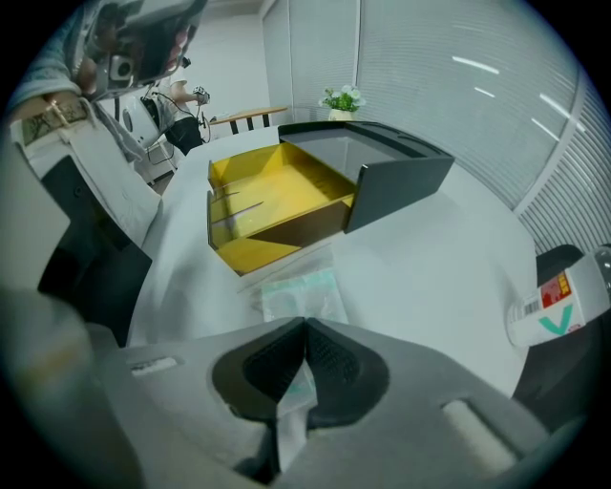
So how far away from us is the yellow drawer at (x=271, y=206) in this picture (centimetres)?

roughly 18.7cm

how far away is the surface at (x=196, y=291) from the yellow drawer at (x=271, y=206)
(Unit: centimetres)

roughly 13.6cm

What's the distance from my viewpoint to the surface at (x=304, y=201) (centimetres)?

roughly 19.1cm

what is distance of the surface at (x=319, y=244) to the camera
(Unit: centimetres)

roughly 15.4cm

